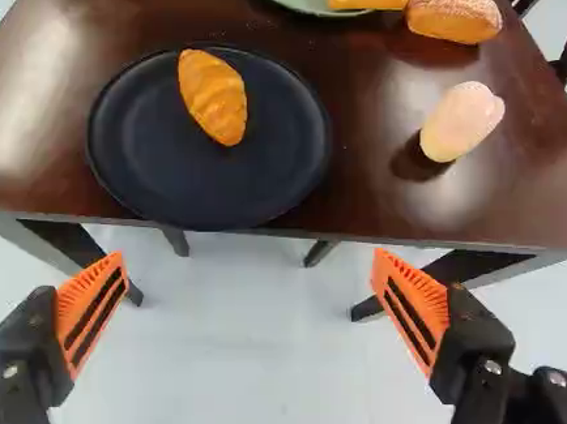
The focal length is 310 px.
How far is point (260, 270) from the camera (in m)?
1.005
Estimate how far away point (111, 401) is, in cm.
80.2
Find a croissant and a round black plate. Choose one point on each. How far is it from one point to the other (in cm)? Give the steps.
Croissant: pixel (212, 88), depth ≈ 30.6 cm
Round black plate: pixel (153, 158), depth ≈ 31.1 cm
Offset in the image plane ≈ 9.0 cm
Depth offset = 31.1 - 30.6 = 0.5 cm
Distance = sqrt(offset in the image plane^2 + depth offset^2) = sqrt(9.0^2 + 0.5^2) = 9.0 cm
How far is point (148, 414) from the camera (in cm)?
79.4
